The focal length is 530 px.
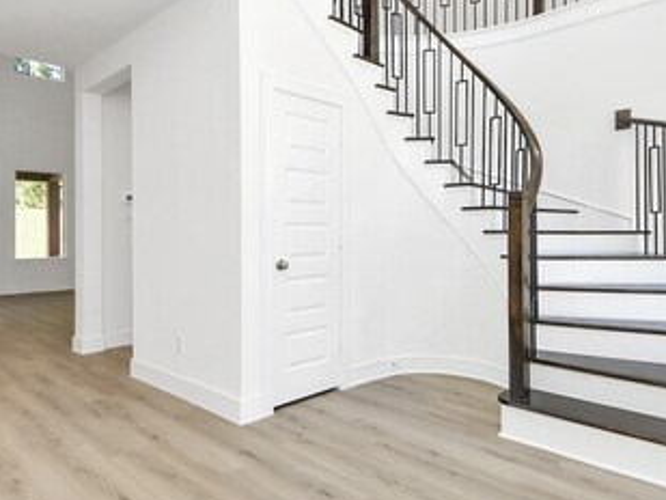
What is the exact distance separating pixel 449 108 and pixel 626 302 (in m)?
2.81

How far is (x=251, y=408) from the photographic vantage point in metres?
3.28

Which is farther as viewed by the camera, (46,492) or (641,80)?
(641,80)

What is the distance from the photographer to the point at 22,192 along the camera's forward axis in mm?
9806

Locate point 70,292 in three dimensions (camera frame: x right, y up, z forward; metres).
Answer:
(-4.91, -0.77, 10.08)

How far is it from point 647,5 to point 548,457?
3.91m

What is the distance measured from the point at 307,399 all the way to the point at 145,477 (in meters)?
1.31

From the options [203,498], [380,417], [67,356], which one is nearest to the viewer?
[203,498]

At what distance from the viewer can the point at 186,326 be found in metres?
3.71

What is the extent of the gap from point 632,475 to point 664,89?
3.31 meters

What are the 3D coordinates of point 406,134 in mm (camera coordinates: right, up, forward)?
(617, 962, 4335)

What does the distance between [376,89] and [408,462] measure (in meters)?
2.73

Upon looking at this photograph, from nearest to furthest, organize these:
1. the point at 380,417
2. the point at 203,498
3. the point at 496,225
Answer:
1. the point at 203,498
2. the point at 380,417
3. the point at 496,225

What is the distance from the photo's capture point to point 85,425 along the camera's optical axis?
10.5 feet

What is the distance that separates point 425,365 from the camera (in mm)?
4291

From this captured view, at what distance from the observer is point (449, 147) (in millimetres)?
5185

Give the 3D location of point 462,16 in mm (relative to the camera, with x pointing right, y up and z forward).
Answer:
(1722, 3098, 6841)

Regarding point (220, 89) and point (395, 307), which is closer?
point (220, 89)

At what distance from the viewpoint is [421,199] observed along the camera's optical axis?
424 centimetres

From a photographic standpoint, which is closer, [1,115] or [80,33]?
[80,33]

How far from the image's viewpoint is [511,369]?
2.95m

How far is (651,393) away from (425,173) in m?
2.25

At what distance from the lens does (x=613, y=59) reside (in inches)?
181
